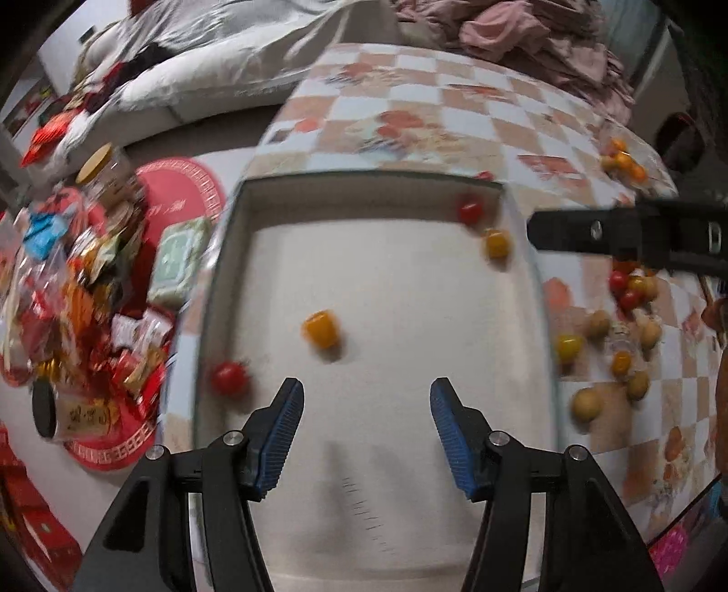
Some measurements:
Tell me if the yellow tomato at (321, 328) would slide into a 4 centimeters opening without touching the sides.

yes

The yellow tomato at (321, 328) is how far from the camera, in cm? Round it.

16 centimeters

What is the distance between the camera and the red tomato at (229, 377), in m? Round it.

0.15 meters

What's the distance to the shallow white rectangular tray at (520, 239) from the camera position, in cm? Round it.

17 centimeters

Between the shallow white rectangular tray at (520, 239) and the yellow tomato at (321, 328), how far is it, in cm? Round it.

15 centimeters

